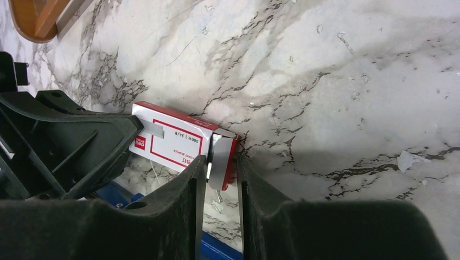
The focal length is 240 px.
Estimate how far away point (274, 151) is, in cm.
13.7
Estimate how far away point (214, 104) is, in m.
0.159
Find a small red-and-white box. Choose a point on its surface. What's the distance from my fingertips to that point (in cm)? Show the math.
Where the fingertips would meet: pixel (223, 161), depth ≈ 14.9 cm
Small red-and-white box: pixel (178, 137), depth ≈ 16.1 cm
Forward = object depth − fingertip depth = 16.1 − 14.9 = 1.2 cm
Right of the fingertips ≈ -3.1 cm
Down from the fingertips ≈ -1.4 cm
Distance = √(forward² + right² + down²) = √(1.2² + (-3.1)² + (-1.4)²) = 3.6 cm
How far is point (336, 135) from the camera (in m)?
0.114
